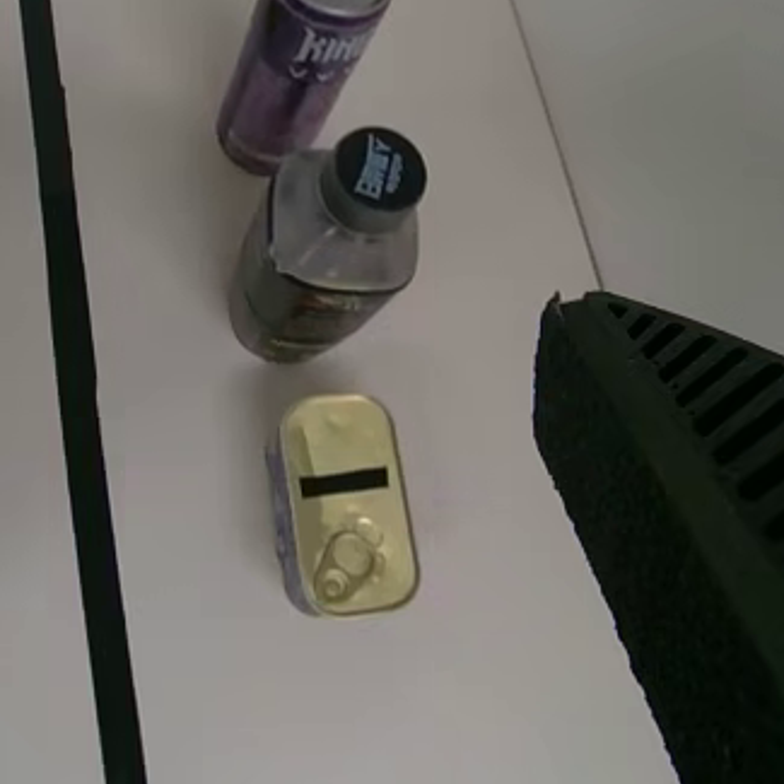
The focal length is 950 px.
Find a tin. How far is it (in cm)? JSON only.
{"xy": [346, 507], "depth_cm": 43.8}
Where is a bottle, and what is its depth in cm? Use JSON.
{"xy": [324, 249], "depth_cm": 39.1}
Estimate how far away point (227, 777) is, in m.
0.423
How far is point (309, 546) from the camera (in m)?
0.428
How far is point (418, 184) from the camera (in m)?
0.371
